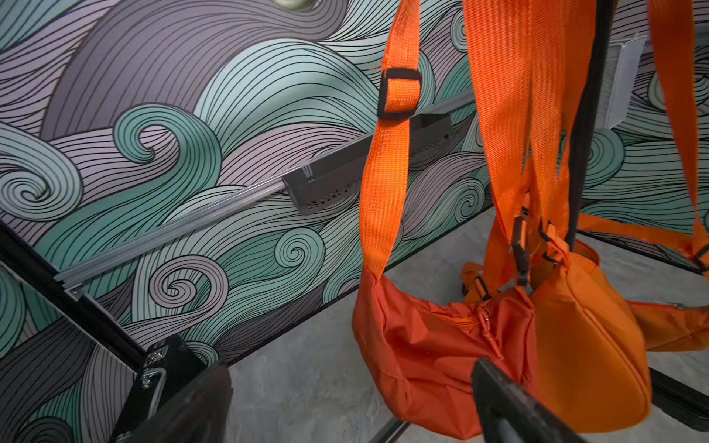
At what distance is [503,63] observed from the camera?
0.640 feet

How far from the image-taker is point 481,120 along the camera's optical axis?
0.713ft

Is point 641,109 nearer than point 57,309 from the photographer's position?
No

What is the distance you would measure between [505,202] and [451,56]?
0.60 metres

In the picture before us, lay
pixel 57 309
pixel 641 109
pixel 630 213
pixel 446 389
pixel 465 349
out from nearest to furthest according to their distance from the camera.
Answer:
1. pixel 446 389
2. pixel 465 349
3. pixel 57 309
4. pixel 641 109
5. pixel 630 213

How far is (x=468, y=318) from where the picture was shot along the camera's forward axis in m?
0.33

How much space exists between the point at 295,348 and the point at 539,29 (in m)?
0.72

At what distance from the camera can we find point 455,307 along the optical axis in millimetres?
335

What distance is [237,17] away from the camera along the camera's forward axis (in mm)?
488

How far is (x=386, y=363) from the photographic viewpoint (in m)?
0.23

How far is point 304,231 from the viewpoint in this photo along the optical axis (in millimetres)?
696

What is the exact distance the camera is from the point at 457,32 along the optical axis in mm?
669

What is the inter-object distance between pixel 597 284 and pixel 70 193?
837 mm

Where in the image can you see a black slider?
(400, 74)

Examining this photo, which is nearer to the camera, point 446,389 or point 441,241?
point 446,389

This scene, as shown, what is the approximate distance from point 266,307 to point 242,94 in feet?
1.71

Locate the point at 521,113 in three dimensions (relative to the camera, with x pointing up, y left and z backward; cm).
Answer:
(9.2, -15.0, -21.5)

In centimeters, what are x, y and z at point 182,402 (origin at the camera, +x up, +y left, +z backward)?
(-4.7, 4.7, -7.0)
